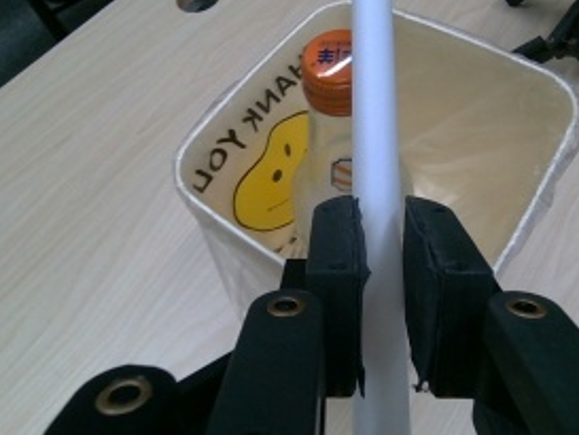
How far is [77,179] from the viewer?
1.386ft

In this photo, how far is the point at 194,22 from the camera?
498 mm

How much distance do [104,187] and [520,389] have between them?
0.404 meters

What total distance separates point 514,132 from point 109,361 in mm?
309

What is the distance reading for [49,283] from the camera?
14.85 inches

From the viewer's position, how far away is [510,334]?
6.3cm

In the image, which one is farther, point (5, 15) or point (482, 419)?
point (5, 15)

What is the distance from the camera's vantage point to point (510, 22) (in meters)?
0.427

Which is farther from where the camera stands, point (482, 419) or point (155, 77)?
point (155, 77)

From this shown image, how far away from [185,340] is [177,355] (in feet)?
0.037

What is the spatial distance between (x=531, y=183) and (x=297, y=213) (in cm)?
10.9

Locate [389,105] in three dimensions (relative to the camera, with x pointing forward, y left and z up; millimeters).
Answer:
(128, -29, 32)

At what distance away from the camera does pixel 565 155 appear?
0.646ft

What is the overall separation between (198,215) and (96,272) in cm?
19.8

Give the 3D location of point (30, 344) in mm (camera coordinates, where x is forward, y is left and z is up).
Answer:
(356, 187, -93)

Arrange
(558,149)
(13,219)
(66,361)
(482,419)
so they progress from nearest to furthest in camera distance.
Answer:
(482,419) < (558,149) < (66,361) < (13,219)

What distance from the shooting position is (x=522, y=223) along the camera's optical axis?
7.25 inches

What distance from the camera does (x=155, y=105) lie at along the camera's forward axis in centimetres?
44.9

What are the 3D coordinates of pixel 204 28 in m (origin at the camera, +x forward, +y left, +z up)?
(0.491, 0.087, 0.198)

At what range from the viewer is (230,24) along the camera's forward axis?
48.7cm

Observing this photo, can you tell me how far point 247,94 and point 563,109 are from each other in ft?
0.537

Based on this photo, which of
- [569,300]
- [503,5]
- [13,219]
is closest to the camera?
[569,300]

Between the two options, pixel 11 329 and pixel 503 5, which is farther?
pixel 503 5
